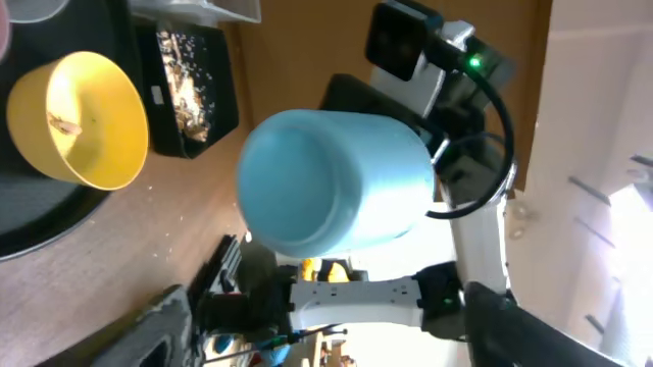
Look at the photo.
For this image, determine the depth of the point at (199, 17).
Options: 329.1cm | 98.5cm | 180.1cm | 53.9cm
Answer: 53.9cm
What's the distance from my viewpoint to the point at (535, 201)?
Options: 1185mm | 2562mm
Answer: 2562mm
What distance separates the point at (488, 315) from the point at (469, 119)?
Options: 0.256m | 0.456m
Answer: 0.256m
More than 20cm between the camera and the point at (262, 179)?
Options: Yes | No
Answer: No
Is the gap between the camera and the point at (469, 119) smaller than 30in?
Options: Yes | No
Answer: Yes
